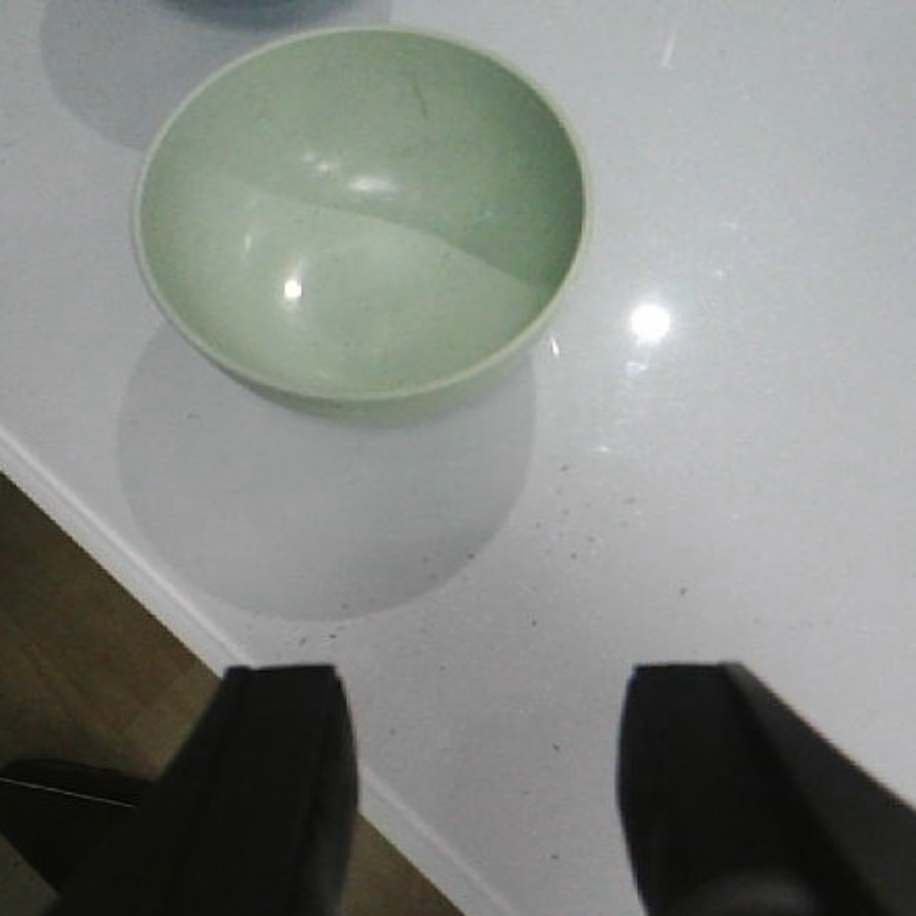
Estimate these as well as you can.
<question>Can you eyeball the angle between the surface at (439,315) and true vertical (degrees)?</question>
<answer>85</answer>
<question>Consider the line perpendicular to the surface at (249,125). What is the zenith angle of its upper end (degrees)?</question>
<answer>70</answer>
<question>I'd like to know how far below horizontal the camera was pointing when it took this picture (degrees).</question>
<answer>64</answer>
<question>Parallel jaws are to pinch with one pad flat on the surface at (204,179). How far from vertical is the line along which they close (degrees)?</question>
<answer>68</answer>
